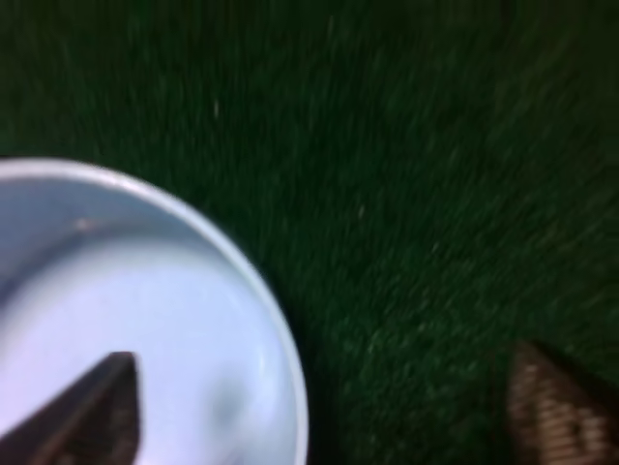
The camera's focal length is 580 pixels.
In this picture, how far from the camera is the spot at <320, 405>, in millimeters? 187 mm.
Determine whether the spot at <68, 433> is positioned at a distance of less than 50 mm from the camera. No.
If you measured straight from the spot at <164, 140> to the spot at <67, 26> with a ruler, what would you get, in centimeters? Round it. 5 cm.
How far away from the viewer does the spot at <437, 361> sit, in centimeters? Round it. 19 cm.
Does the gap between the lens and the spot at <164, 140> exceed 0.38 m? No.
